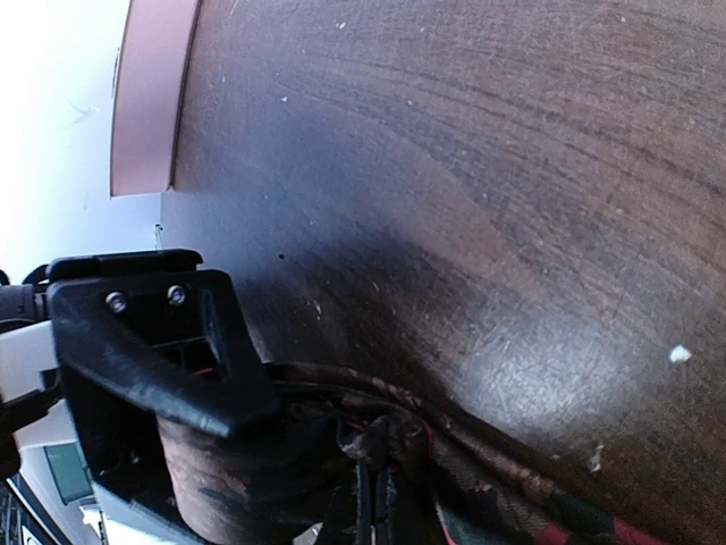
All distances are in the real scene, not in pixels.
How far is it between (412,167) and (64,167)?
0.69 m

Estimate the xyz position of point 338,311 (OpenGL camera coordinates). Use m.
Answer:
(-0.010, -0.013, -0.124)

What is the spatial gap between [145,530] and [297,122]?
0.16 metres

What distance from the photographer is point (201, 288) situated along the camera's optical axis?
11.7cm

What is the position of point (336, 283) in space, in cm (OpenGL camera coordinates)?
(-1.0, -0.4, -12.3)

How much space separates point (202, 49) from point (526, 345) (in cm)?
38.2

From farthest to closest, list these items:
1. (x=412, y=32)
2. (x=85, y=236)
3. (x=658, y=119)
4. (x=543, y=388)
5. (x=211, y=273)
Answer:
(x=85, y=236), (x=211, y=273), (x=412, y=32), (x=543, y=388), (x=658, y=119)

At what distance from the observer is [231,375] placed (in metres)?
0.08

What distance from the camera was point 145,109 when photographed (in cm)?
37.0

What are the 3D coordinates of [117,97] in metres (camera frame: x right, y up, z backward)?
(-0.282, 0.194, -0.338)

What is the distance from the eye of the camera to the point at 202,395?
0.239 ft

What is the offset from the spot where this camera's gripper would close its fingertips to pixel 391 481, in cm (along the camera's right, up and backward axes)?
(0.4, 0.7, 1.5)

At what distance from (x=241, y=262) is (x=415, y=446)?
0.15 metres

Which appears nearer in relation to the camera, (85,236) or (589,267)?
(589,267)

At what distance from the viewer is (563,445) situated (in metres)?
0.06

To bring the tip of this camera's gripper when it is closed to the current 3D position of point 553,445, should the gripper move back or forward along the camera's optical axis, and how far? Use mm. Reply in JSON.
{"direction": "back", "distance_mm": 29}

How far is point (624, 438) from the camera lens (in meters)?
0.05

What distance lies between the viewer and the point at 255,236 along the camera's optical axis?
183 millimetres

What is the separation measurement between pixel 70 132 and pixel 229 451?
67.4cm

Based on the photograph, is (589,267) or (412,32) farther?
(412,32)

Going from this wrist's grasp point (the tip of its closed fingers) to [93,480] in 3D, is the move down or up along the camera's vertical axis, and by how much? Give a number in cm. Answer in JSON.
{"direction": "down", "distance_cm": 1.9}

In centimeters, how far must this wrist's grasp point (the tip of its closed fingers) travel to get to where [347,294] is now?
5.5

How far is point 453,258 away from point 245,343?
0.06m

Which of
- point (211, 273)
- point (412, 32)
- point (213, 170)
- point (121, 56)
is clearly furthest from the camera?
point (121, 56)

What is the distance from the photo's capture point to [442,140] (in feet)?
0.27

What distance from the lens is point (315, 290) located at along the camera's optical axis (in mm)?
136
